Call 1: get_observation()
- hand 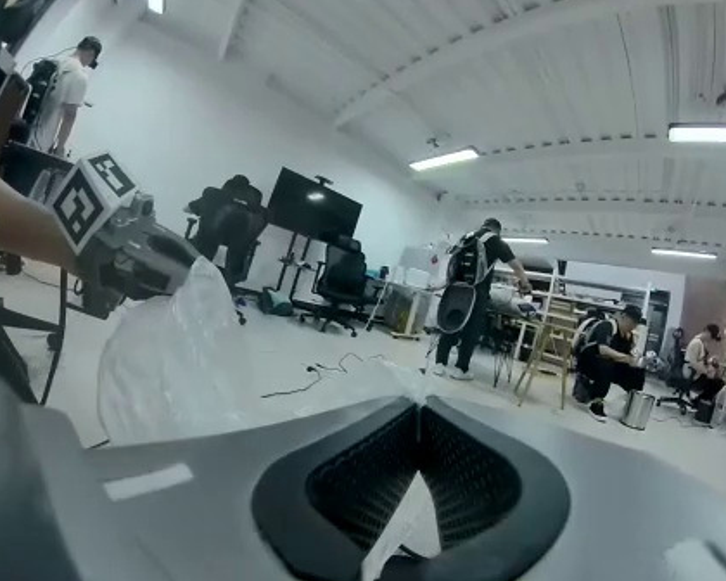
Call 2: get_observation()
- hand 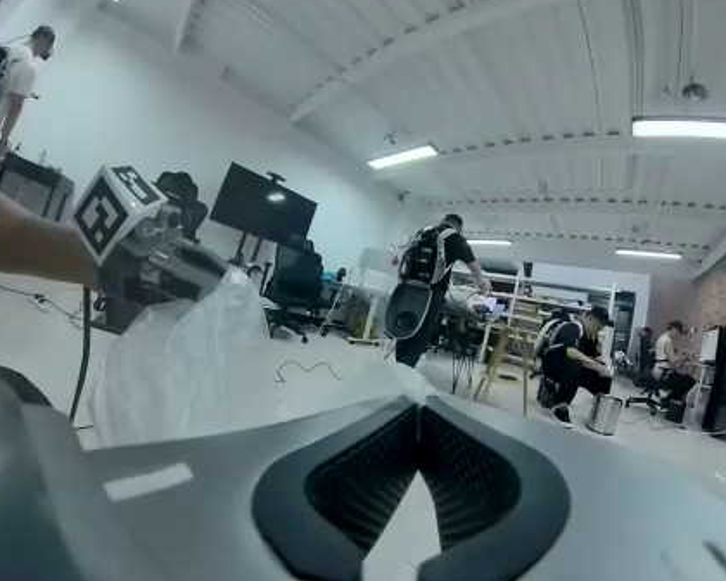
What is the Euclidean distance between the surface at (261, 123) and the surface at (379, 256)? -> 268 cm
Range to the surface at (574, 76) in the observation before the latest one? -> 138 cm
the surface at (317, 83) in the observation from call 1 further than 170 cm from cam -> yes
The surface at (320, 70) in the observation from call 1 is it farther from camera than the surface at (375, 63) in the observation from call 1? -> yes
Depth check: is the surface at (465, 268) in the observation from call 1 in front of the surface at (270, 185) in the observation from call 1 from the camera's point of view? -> yes
